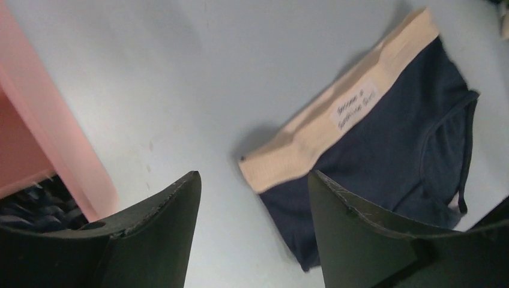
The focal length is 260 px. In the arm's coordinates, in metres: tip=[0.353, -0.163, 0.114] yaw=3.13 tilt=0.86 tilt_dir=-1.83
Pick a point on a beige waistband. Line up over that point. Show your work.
Beige waistband: pixel (283, 160)
Going straight down, the gripper lands at: (226, 160)
Gap right in the image ~ 0.052 m
Gap up in the image ~ 0.000 m
Image right, in the arm's axes = (cos(yaw), sin(yaw)) = (cos(3.13), sin(3.13)) = (-1.000, 0.012)
Image up, in the arm's axes = (-sin(yaw), cos(yaw)) = (-0.012, -1.000)
Move = gap right * image right + gap up * image up = 0.052 * (-1.000, 0.012) + 0.000 * (-0.012, -1.000) = (-0.052, 0.001) m
Goal = tip + move = (0.353, -0.163) + (-0.052, 0.001) = (0.301, -0.162) m
Length of the move = sqrt((-0.052)**2 + 0.001**2) = 0.052 m
Lined up before moving (within 0.02 m)? 0.052 >= 0.02, so no
